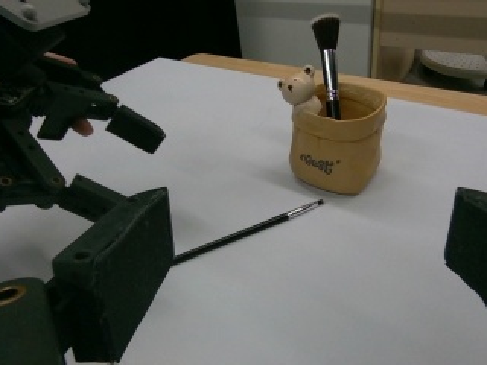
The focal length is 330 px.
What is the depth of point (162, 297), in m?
0.235
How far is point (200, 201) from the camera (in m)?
0.312
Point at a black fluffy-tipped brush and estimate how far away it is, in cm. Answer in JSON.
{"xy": [326, 23], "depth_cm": 28.5}
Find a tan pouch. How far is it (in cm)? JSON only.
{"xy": [335, 154], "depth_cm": 26.8}
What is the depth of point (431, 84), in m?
1.807
